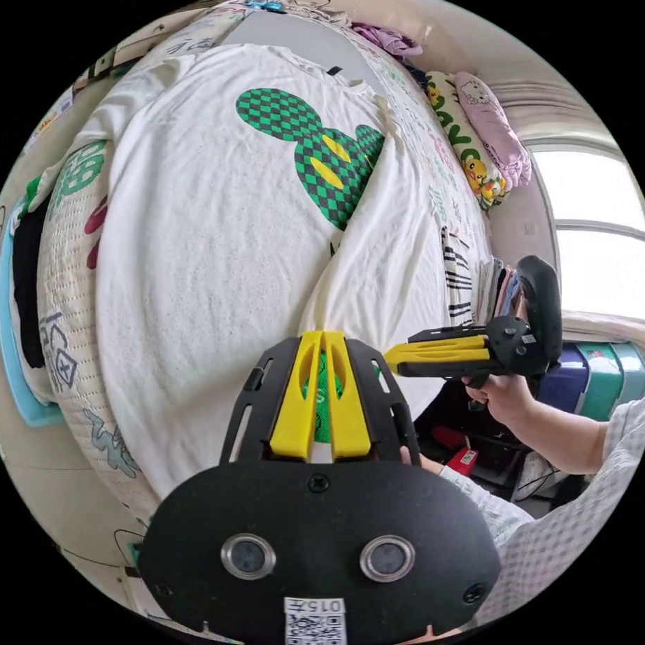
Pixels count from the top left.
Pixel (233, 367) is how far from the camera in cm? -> Approximately 13.3 cm.
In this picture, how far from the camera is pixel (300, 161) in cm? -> Approximately 15.7 cm.
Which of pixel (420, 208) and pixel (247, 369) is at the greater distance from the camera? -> Pixel (420, 208).
